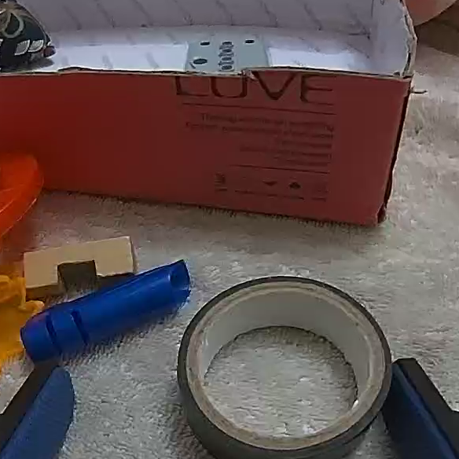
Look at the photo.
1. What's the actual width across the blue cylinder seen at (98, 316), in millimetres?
13 millimetres
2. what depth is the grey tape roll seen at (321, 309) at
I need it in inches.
4.7 inches
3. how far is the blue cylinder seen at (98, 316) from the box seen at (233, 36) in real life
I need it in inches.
7.1 inches
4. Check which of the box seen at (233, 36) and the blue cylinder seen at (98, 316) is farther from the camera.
the box
